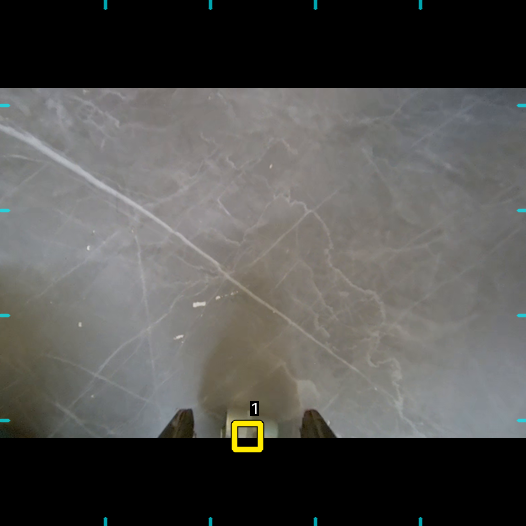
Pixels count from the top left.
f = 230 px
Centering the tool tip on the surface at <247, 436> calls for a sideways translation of 0.003 m to the right.
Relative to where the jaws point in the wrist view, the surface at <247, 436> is 0.016 m down.
